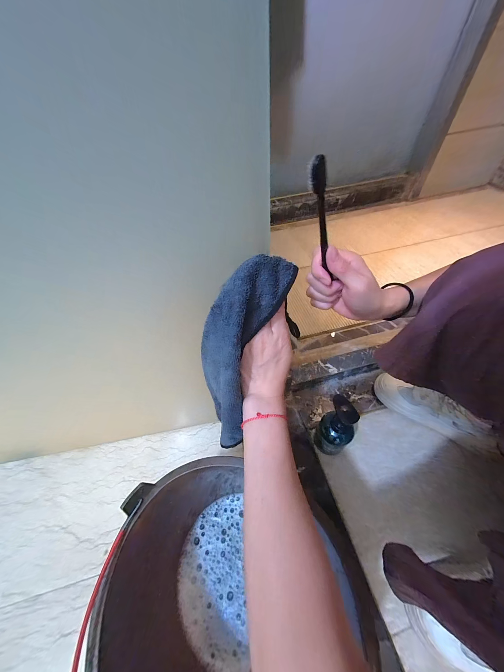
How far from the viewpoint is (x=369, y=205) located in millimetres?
1161

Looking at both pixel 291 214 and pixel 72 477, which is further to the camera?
pixel 291 214

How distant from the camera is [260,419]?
0.243m

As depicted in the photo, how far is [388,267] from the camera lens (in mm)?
836

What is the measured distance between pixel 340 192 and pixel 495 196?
0.814m

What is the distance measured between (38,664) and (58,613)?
4.6 cm

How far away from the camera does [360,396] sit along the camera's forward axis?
0.534 meters

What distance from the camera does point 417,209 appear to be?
109.8 cm

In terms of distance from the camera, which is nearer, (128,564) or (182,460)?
(128,564)

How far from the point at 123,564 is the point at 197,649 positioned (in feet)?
0.516

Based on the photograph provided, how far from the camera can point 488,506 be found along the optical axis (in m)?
0.385

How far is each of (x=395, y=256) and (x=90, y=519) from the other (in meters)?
1.224

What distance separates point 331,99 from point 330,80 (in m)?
0.105

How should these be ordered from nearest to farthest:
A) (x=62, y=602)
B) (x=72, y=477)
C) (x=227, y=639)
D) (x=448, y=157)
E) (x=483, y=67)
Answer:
(x=227, y=639)
(x=62, y=602)
(x=72, y=477)
(x=483, y=67)
(x=448, y=157)

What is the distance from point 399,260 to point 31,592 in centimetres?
131.4

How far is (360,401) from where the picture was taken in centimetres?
52.7

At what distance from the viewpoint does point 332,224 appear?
105.3cm

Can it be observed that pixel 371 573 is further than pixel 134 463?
No

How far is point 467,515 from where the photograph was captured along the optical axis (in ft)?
1.257

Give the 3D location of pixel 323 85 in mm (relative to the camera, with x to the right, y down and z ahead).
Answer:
(274, -962, 826)

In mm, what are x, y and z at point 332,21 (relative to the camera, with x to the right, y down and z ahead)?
(213, -835, 572)

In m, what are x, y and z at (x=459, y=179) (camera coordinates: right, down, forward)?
(1.166, -0.885, 1.214)

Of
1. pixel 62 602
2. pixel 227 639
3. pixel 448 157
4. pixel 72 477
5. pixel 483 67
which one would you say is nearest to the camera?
pixel 227 639
